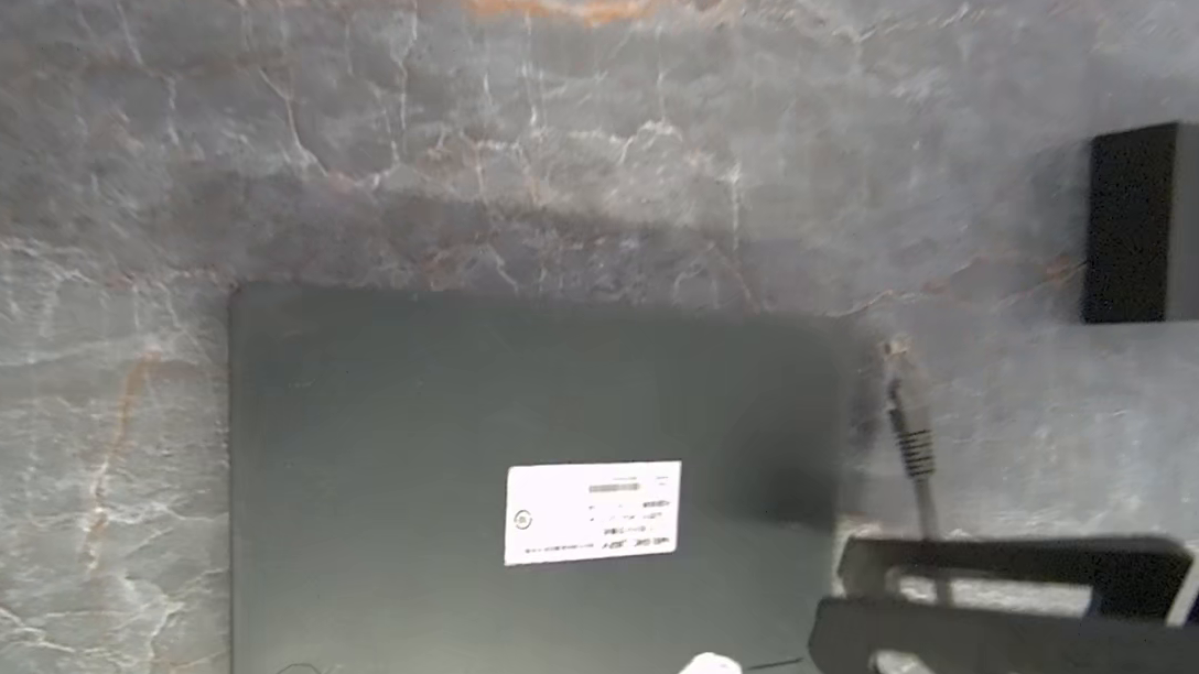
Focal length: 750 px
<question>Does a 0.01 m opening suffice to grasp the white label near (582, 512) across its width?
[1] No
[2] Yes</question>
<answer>1</answer>
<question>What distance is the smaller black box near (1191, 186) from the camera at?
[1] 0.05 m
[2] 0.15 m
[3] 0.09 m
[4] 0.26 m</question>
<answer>4</answer>
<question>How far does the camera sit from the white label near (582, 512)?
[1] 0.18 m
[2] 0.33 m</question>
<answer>1</answer>
